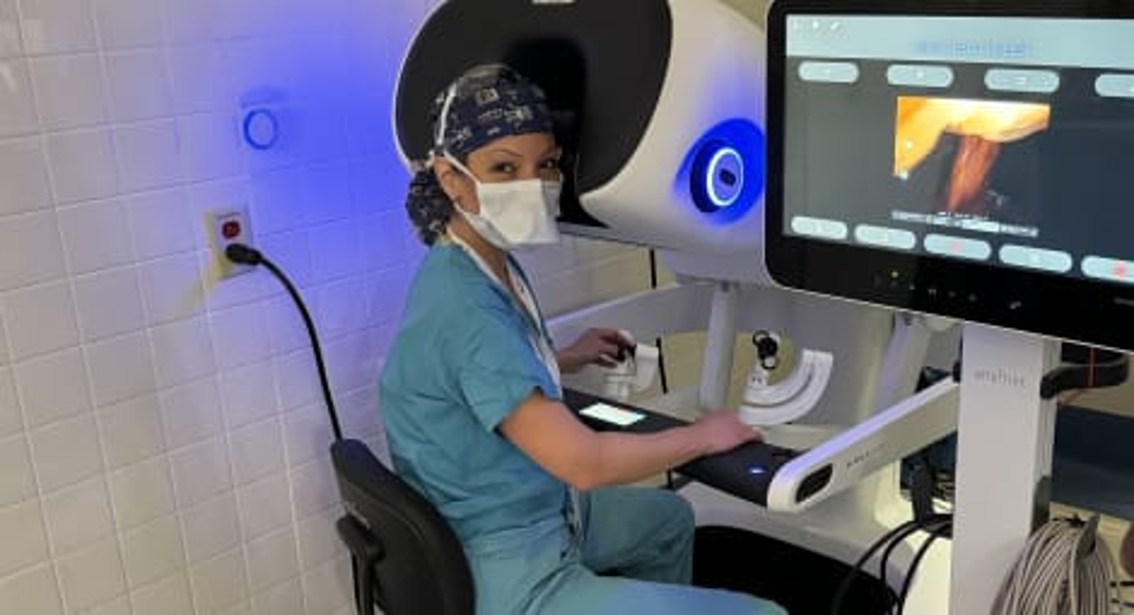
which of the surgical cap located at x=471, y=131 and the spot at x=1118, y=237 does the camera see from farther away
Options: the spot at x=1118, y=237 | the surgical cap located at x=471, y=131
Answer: the surgical cap located at x=471, y=131
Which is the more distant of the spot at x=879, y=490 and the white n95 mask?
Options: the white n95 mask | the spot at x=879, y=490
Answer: the spot at x=879, y=490
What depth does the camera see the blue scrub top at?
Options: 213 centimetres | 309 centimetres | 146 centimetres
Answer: 309 centimetres
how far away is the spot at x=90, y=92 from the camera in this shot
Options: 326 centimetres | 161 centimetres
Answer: 326 centimetres
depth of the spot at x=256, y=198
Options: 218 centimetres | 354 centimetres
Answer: 354 centimetres
